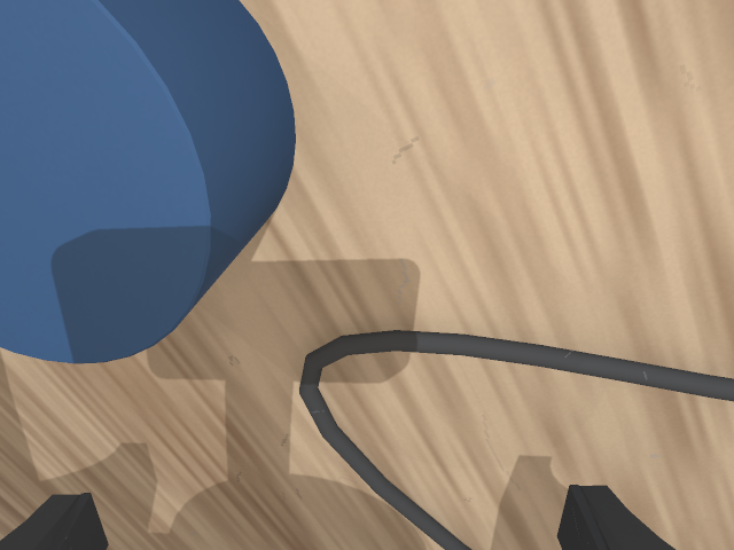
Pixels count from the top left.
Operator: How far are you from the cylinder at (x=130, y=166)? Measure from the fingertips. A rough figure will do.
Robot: 3 in
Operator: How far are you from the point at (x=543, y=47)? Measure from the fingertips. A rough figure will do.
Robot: 4 in
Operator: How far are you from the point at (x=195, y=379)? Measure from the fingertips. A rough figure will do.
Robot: 2 in
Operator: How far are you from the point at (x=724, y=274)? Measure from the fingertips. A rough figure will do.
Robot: 4 in
